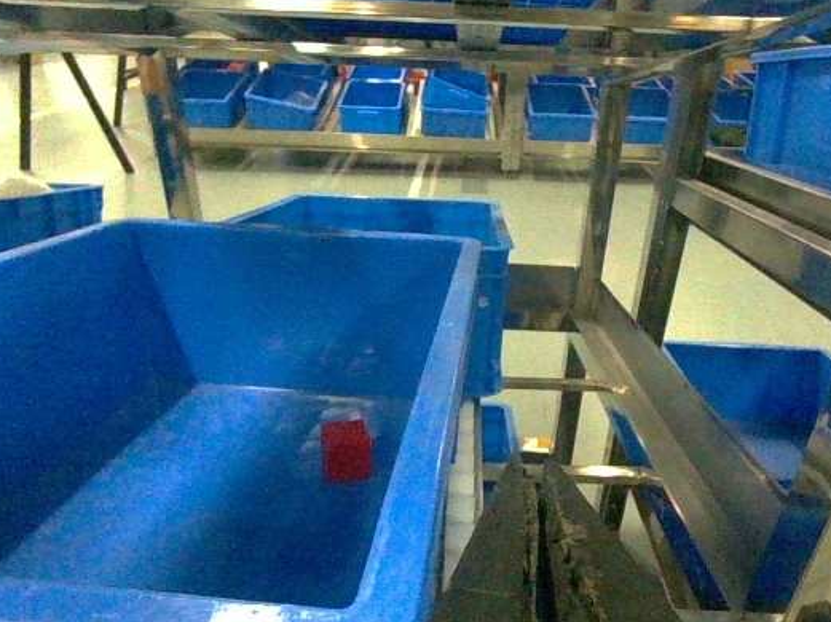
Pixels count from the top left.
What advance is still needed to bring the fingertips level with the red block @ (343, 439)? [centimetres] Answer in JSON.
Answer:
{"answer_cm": 31.7}
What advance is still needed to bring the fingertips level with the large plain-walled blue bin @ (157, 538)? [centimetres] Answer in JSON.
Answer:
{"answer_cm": 23.4}
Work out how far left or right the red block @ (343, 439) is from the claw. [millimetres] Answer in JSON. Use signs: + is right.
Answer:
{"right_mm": -117}
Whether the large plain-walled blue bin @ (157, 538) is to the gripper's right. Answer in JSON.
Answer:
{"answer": false}
